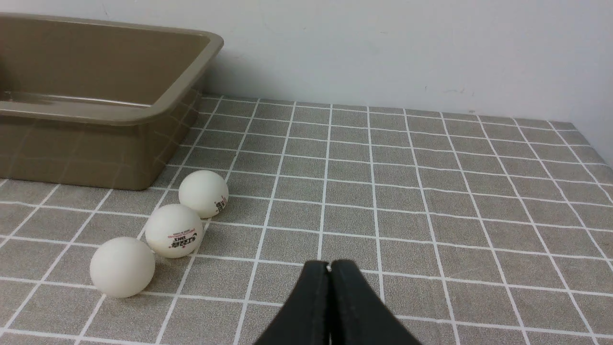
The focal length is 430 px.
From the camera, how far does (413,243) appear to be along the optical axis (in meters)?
0.370

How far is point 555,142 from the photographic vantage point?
0.531 meters

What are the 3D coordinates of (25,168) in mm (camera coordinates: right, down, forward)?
(-260, -10, 391)

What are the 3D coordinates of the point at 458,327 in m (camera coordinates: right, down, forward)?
(0.099, 0.102, 0.303)

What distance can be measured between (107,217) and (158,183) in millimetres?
59

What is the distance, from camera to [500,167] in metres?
0.478

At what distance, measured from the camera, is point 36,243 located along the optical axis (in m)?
0.344

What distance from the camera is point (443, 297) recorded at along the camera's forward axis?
323mm

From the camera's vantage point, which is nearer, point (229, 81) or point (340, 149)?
point (340, 149)

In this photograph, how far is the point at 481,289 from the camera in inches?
13.10

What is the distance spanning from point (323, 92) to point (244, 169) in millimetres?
186

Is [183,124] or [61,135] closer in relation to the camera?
[61,135]

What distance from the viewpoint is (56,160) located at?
0.381 meters

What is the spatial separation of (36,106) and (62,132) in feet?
0.090

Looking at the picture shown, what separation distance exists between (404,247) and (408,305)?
0.195ft

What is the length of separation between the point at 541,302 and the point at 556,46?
1.110 feet

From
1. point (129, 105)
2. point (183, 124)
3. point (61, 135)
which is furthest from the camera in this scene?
point (129, 105)

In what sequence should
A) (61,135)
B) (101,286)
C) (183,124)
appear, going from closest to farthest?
(101,286)
(61,135)
(183,124)

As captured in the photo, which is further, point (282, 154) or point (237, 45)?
point (237, 45)

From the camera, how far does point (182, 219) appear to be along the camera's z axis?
32.0cm

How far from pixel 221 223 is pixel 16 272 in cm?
15.1

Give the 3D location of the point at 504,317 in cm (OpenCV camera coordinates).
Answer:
(13.5, 9.8, 31.2)

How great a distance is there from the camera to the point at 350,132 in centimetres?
52.1
